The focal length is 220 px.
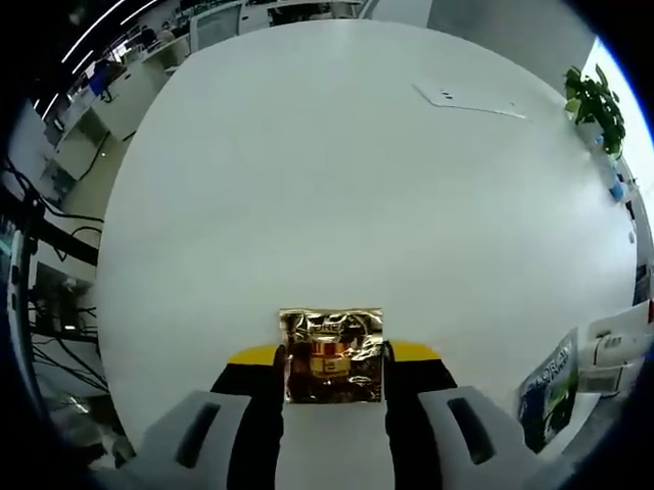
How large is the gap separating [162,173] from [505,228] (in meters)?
0.349

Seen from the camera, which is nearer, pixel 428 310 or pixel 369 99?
pixel 428 310

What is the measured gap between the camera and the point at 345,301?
131mm

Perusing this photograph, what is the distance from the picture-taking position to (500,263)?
0.136m

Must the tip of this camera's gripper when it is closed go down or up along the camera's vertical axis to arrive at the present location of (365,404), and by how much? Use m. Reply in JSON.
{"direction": "down", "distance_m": 0.050}

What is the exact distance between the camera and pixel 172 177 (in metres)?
0.173

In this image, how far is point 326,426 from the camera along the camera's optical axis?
10.3cm

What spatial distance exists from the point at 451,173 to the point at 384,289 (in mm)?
123

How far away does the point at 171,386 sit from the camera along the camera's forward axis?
10.8 cm

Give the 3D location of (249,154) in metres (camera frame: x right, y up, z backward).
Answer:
(-0.074, 0.082, -0.175)

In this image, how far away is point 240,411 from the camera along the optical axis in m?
0.050

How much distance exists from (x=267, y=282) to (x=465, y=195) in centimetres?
17.3

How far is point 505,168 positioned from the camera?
17.1cm

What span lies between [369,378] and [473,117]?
0.309 m

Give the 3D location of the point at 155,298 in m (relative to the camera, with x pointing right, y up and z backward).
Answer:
(-0.146, -0.045, -0.132)

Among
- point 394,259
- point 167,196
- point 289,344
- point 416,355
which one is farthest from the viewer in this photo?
point 167,196

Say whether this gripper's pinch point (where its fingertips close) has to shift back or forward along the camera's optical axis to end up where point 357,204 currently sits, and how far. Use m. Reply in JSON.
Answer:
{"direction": "forward", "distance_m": 0.030}

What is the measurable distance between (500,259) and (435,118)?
0.165 meters

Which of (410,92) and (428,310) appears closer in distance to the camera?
(428,310)

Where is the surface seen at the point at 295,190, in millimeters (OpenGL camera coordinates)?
(-27, 41, -159)

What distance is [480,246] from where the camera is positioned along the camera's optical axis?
14.1 centimetres

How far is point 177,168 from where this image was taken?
17.6 centimetres

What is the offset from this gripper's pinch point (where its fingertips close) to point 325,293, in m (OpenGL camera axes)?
(-0.001, 0.020, -0.009)

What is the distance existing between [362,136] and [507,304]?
19.3 cm

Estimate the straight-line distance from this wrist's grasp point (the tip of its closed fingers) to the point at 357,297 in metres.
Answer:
0.027

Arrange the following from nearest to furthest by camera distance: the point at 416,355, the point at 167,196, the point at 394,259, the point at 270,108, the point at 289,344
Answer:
the point at 416,355
the point at 289,344
the point at 394,259
the point at 167,196
the point at 270,108

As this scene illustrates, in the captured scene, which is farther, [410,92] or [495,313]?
[410,92]
